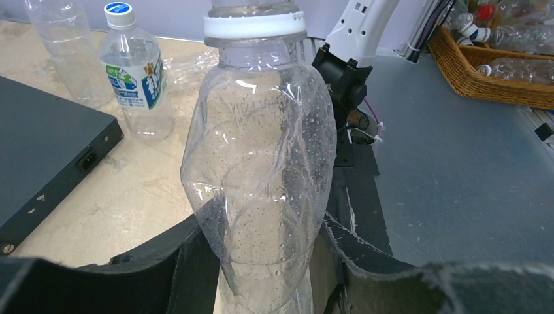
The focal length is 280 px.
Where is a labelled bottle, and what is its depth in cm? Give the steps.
Pixel: (129, 48)
Opposite edges: (109, 80), (161, 61)
Apparent size = √((161 − 109)² + (80 − 61)²) = 55 px
Actual size ≈ 7.0 cm
Distance = focal length × actual size / apparent size = 280 × 7.0 / 55 = 35.6 cm
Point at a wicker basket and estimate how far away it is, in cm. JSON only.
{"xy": [458, 59], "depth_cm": 63.4}
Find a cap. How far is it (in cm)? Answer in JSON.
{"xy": [485, 16], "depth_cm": 66.6}
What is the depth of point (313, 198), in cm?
8.9
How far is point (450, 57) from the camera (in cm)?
66.3
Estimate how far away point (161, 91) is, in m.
0.405
